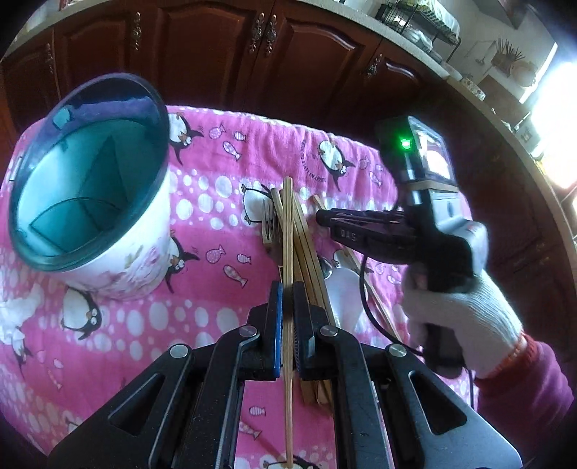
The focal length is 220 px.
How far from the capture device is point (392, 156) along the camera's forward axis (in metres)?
0.130

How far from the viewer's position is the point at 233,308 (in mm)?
183

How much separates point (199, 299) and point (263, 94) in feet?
2.557

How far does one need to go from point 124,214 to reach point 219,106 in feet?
2.669

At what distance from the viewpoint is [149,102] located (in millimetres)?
96

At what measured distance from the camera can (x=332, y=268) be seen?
0.232 m

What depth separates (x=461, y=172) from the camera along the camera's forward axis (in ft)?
2.159

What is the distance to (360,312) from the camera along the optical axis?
0.217m

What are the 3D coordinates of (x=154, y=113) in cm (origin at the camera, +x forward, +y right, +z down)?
(9.7, -7.5, -7.1)

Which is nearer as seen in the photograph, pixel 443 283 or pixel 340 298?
pixel 443 283

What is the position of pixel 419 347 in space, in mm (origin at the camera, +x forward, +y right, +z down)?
(147, 114, 95)

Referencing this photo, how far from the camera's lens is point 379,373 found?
6.3 cm

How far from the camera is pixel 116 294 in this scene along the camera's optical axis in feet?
0.400

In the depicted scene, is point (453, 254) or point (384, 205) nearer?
point (453, 254)

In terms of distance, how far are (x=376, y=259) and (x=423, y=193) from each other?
2.22 inches

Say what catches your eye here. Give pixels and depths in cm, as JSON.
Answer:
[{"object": "fork", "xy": [269, 227], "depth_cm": 23.3}, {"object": "white spoon", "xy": [344, 292], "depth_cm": 22.1}, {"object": "pink penguin towel", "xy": [202, 274], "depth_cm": 18.9}]

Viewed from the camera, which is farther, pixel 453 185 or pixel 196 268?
pixel 196 268

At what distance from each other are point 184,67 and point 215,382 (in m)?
0.837
